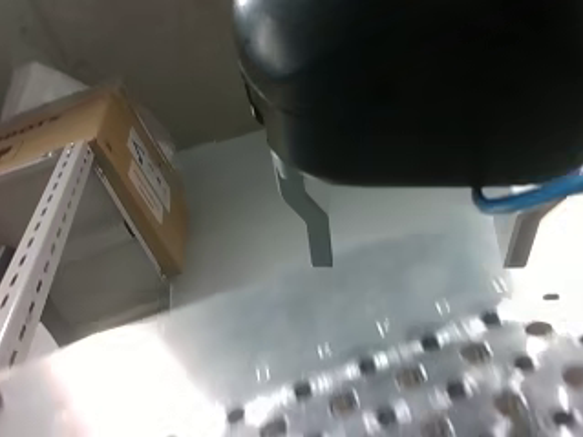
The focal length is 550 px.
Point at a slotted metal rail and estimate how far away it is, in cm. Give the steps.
Pixel: (31, 247)
Endpoints: (16, 253), (57, 266)
Apparent span = √((57 - 16)² + (266 - 253)²) = 43 px
Real span ≈ 6.1 cm
Distance = focal length × real span / apparent span = 550 × 6.1 / 43 = 78.0 cm
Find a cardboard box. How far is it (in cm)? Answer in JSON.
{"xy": [110, 165], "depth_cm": 121.0}
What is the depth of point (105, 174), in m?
1.21
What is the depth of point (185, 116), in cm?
205.4
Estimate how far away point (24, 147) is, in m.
1.23
